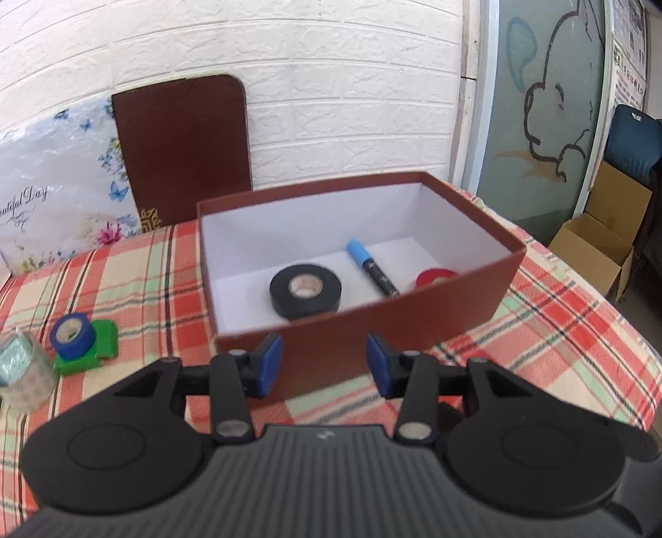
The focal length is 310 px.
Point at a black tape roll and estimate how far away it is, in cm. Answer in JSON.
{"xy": [304, 290], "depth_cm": 33.3}
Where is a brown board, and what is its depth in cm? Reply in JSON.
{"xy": [182, 131], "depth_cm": 40.8}
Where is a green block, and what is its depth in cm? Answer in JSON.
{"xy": [106, 329], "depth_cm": 27.7}
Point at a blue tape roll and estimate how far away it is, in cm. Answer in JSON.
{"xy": [72, 337], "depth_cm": 23.4}
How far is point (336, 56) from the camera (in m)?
0.449
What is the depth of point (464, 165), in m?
0.676
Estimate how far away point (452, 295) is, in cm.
22.9
